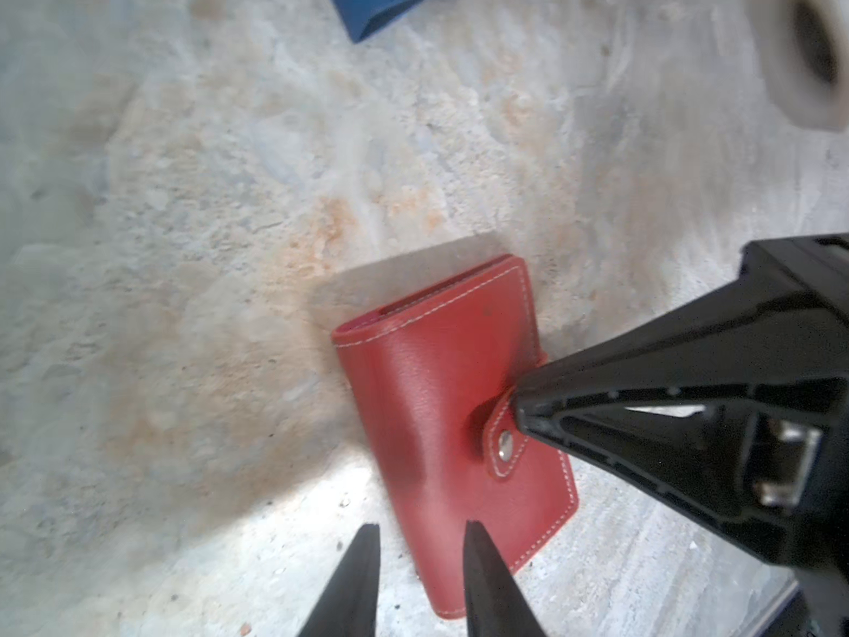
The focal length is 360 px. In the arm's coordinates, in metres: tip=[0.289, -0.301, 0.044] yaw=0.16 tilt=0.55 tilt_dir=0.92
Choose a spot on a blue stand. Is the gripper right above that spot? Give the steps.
Blue stand: at (386, 8)
Spot straight below the gripper: (382, 484)
Gap right in the picture ≈ -0.001 m
Gap up in the picture ≈ 0.133 m
Picture right, in the arm's axes = (cos(yaw), sin(yaw)) = (cos(0.16), sin(0.16)) = (0.987, 0.159)
Picture up, in the arm's axes = (-sin(yaw), cos(yaw)) = (-0.159, 0.987)
Move = gap right × picture right + gap up × picture up = -0.001 × (0.987, 0.159) + 0.133 × (-0.159, 0.987) = (-0.022, 0.131) m
Goal = tip + move = (0.289, -0.301) + (-0.022, 0.131) = (0.267, -0.170) m
Length of the move = √((-0.022)² + 0.131²) = 0.133 m
Lined up (within 0.02 m)? 0.133 ≥ 0.02, so no
